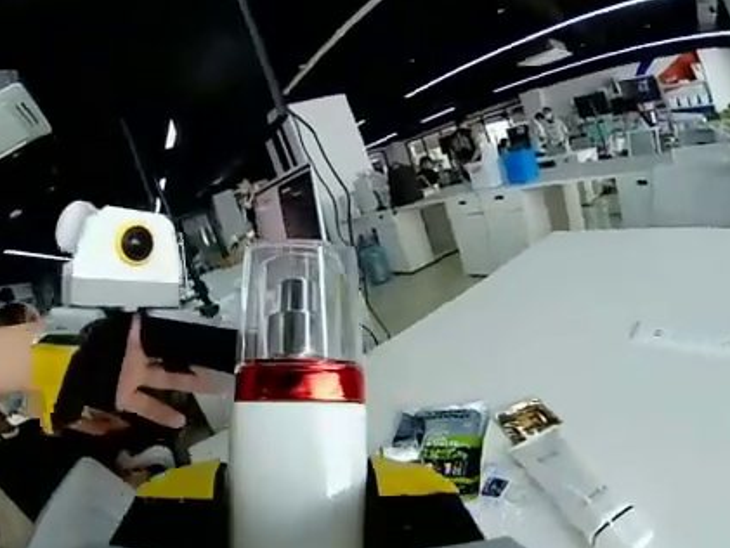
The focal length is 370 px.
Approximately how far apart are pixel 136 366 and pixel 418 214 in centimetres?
380.3

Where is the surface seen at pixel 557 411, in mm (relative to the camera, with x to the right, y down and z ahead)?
(232, 152, 364)

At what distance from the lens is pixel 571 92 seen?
4.397m

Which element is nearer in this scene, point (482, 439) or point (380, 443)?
point (482, 439)

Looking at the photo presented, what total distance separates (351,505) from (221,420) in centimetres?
199.2

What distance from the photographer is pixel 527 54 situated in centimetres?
437.3

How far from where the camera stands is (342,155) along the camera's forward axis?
15.317 feet

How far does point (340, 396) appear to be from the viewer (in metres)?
0.094

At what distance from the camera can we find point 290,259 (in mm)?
107

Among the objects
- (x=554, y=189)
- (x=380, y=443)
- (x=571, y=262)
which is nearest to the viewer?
(x=380, y=443)

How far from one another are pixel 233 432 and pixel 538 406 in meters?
0.403

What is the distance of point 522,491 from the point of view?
0.904 feet

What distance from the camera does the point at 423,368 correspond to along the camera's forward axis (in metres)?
0.574

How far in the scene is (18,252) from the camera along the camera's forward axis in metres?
3.087

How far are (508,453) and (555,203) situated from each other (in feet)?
9.748

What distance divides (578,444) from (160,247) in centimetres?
41.5

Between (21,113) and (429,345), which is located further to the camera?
(21,113)

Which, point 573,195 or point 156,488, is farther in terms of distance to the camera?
point 573,195

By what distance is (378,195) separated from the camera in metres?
3.940

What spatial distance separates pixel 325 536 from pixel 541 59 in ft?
20.104

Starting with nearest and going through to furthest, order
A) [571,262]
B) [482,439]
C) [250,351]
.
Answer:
1. [250,351]
2. [482,439]
3. [571,262]

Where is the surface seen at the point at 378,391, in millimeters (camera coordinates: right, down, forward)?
(25, 180, 547)

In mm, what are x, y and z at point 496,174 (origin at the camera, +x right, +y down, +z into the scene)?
(1093, -812, 2775)
